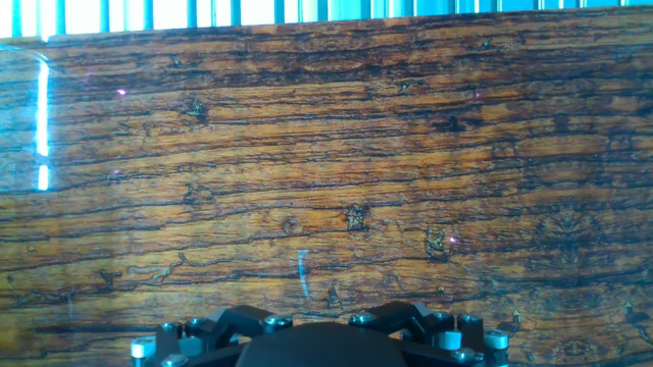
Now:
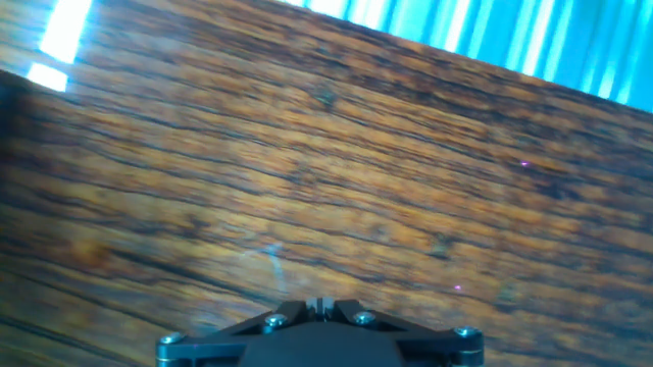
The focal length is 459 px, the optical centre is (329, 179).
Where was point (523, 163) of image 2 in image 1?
[415, 107]
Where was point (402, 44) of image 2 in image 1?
[255, 31]
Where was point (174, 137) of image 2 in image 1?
[60, 198]
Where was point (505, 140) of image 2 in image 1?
[389, 90]
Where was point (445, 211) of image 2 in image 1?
[352, 181]
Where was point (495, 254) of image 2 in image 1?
[414, 207]
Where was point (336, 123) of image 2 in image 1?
[215, 132]
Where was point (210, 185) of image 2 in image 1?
[109, 234]
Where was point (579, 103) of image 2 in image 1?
[453, 27]
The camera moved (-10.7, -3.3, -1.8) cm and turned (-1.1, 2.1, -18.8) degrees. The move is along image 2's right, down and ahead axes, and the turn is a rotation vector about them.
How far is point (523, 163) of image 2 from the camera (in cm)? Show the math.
In image 1: (415, 107)
Lens distortion: small
Without the rotation = (415, 107) rotated by (1.1, -2.1, 18.8) degrees = (418, 127)
Parallax in x = 418 - 523 = -105 px
Pixels from centre = 418 - 329 = 89 px
Depth = (focal length × move right - pixels from centre × move ahead) / parallax = (459 × (-10.7) - 89 × (-1.8)) / (-105) = (-4911.3 - (-160.2)) / (-105) = -4751.1 / (-105) = 45.2 cm
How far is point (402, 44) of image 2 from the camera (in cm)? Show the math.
In image 1: (255, 31)
Lens distortion: small
Without the rotation = (255, 31) rotated by (1.1, -2.1, 18.8) degrees = (291, 2)
Parallax in x = 291 - 402 = -111 px
Pixels from centre = 291 - 329 = -38 px
Depth = (focal length × move right - pixels from centre × move ahead) / parallax = (459 × (-10.7) - (-38) × (-1.8)) / (-111) = (-4911.3 - 68.4) / (-111) = -4979.7 / (-111) = 44.9 cm
